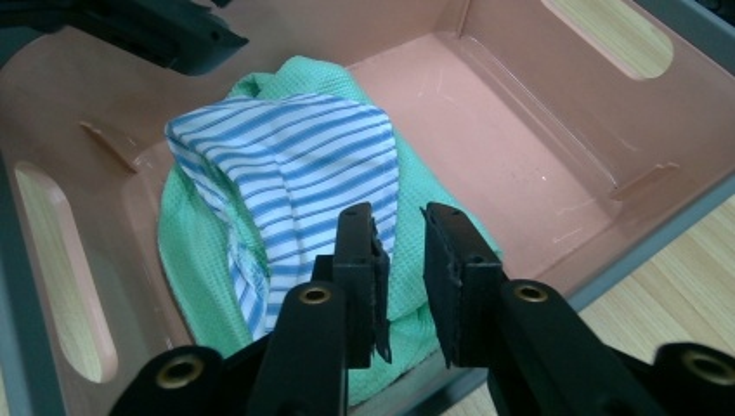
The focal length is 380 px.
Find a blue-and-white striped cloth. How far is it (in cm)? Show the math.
Pixel: (292, 156)
Edges: (227, 223), (394, 151)
Size in pixels = sqrt((394 - 227)^2 + (223 - 151)^2) = 182 px
Physical size ≈ 8.6 cm
Distance from the camera = focal length * physical size / size in pixels = 380 * 8.6 / 182 = 18.0 cm
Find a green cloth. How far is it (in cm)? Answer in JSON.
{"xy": [193, 238], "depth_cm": 18.4}
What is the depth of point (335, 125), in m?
0.188
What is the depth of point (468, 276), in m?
0.074
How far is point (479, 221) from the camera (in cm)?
20.2
